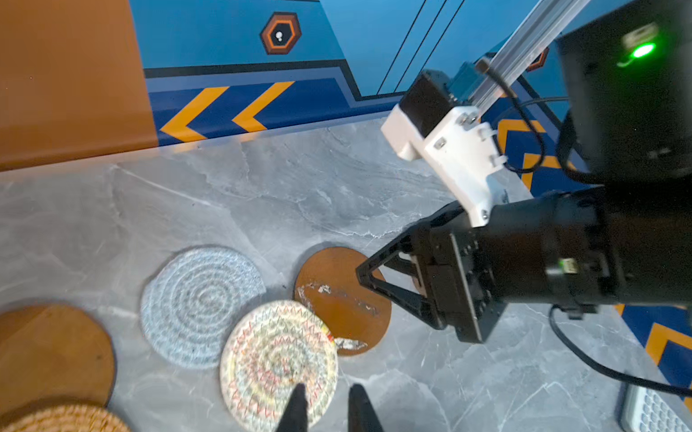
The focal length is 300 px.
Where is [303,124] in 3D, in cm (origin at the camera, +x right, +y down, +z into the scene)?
(-6.6, -12.8, 45.9)

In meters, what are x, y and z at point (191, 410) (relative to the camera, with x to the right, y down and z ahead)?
(-0.126, 0.148, 0.231)

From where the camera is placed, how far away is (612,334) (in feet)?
1.528

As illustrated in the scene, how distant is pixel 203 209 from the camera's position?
0.314 meters

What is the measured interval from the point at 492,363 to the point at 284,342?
25.3 cm

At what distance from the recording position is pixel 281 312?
0.931 ft

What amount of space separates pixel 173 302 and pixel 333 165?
24.8 cm

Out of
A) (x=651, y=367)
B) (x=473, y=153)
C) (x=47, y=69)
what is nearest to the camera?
(x=473, y=153)

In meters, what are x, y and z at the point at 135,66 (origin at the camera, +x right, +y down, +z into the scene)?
(-0.193, -0.128, 0.270)

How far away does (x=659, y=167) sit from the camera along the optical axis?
0.122m

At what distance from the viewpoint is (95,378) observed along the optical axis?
0.212m

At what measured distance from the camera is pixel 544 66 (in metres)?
0.561

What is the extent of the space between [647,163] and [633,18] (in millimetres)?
49

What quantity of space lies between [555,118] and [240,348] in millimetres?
615

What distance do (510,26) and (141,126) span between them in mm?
577

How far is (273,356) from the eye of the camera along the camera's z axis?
0.267 metres

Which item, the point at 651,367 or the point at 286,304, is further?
the point at 651,367

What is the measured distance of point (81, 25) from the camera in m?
0.226

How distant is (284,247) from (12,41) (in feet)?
0.856

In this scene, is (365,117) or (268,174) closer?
(268,174)

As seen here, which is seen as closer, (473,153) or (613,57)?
(613,57)

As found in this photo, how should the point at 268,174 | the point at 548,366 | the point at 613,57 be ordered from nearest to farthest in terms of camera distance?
the point at 613,57
the point at 268,174
the point at 548,366

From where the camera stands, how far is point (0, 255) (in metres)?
0.231
